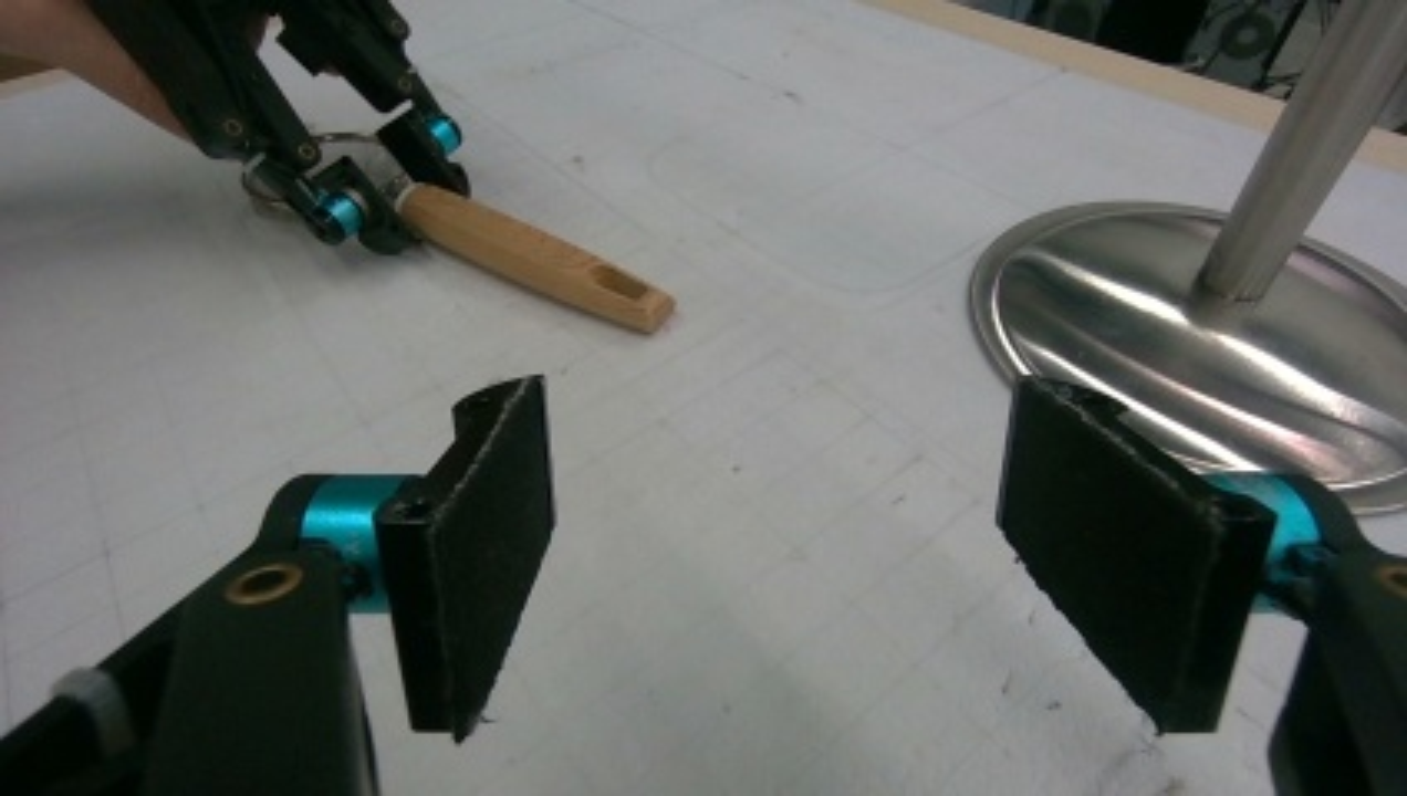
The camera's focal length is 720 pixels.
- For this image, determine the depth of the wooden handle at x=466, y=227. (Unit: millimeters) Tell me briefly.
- The wooden handle at x=466, y=227 appears at a camera distance of 266 millimeters.
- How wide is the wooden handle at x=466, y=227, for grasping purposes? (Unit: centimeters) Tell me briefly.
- The wooden handle at x=466, y=227 measures 1.9 centimeters across.
